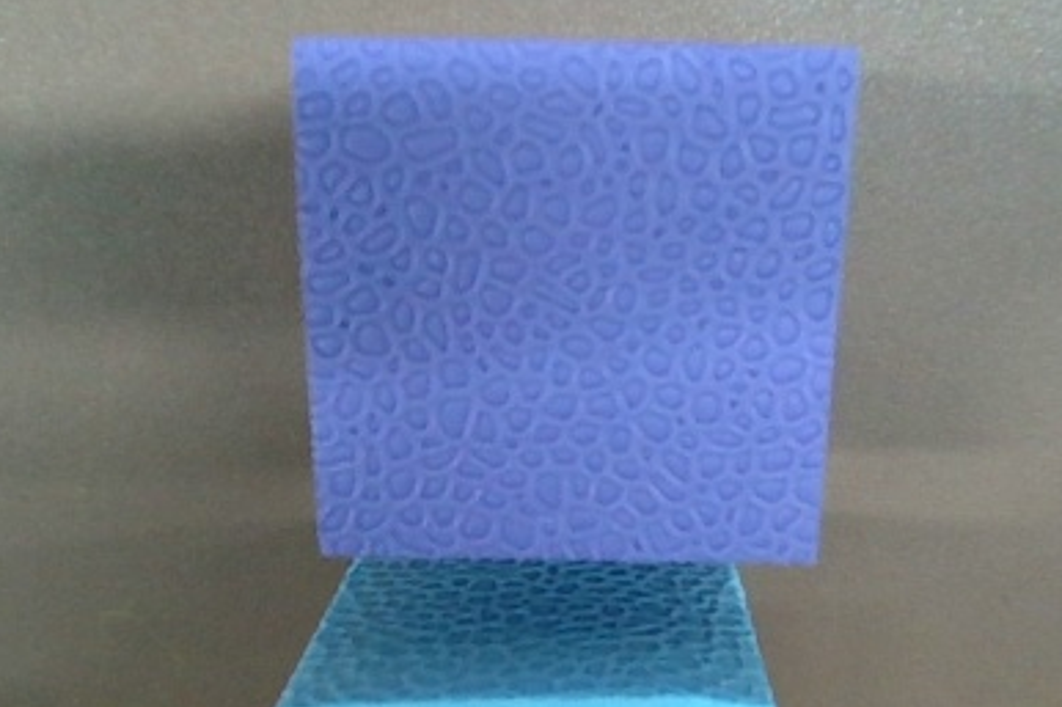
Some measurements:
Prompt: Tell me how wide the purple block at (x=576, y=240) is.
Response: ~5.7 centimeters.

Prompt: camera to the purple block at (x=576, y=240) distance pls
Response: ~11.4 centimeters.

